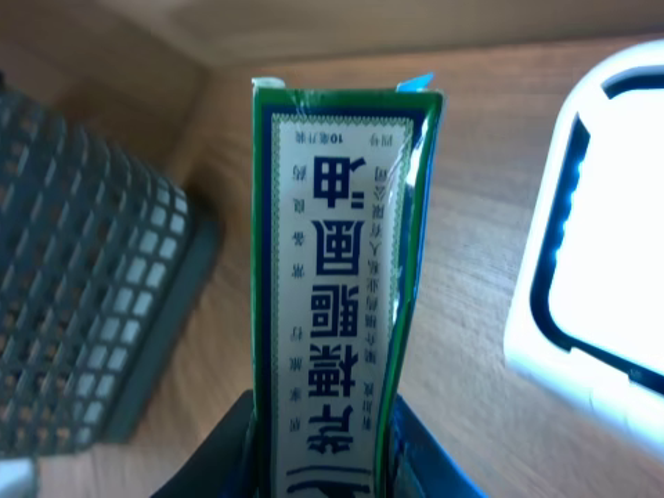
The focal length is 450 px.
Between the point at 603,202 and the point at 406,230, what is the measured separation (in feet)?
0.296

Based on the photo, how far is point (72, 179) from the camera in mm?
407

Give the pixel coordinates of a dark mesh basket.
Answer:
(24, 263)

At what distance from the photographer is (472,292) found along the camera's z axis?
246mm

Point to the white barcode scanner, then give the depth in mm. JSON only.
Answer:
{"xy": [660, 263], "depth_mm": 119}

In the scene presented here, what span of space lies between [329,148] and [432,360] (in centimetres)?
20.7

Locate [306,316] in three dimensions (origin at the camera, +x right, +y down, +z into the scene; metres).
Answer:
(-0.004, 0.011, 0.073)

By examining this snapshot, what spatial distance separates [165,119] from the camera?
75.2cm

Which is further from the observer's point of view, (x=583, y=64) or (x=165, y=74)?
(x=165, y=74)

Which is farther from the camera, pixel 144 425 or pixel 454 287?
pixel 144 425

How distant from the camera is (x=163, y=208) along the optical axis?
470 mm

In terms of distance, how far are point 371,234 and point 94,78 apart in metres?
0.773

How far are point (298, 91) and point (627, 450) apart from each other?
189 mm

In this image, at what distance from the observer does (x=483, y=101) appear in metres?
0.281

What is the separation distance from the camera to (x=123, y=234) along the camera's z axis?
1.472ft

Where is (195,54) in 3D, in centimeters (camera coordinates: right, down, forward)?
(-21.5, -30.7, 70.1)

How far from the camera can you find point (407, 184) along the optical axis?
71 mm

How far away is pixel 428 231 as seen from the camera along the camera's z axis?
28.3 cm

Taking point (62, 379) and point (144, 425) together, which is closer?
point (62, 379)
